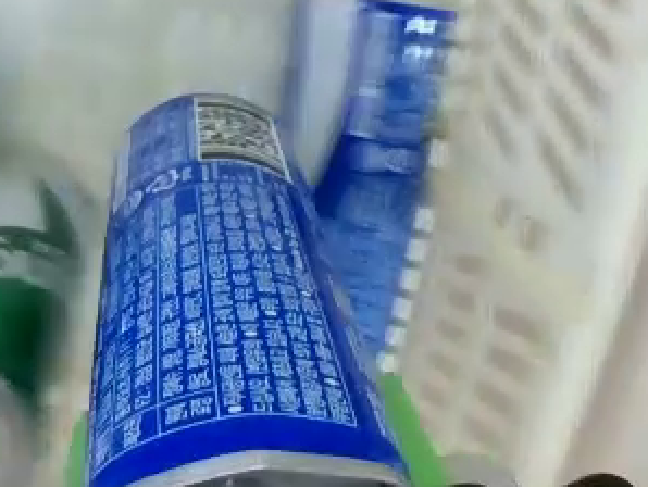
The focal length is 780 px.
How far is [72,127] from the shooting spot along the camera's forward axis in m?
0.27

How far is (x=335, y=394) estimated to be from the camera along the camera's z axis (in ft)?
0.38

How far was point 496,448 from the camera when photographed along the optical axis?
19.9 centimetres

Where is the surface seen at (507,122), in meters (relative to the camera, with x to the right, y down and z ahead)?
(0.053, -0.034, 0.219)

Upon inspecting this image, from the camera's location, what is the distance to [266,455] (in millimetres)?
102

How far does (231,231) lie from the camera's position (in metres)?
0.15

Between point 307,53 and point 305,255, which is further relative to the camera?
point 307,53

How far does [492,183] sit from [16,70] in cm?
16.8

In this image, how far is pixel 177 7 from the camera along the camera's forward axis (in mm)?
262

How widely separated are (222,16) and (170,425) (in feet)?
0.62

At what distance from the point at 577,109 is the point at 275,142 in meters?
0.08

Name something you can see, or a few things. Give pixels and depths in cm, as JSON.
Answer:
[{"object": "slotted wall", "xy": [562, 96], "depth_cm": 19.1}]

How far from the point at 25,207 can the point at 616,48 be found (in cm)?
16.8

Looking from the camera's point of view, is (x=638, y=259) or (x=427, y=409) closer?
(x=638, y=259)

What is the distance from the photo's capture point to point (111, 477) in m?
0.10

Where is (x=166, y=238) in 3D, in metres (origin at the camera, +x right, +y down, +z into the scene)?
(-0.031, -0.001, 0.152)

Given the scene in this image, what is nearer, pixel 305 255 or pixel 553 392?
pixel 305 255

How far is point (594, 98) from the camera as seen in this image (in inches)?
6.96
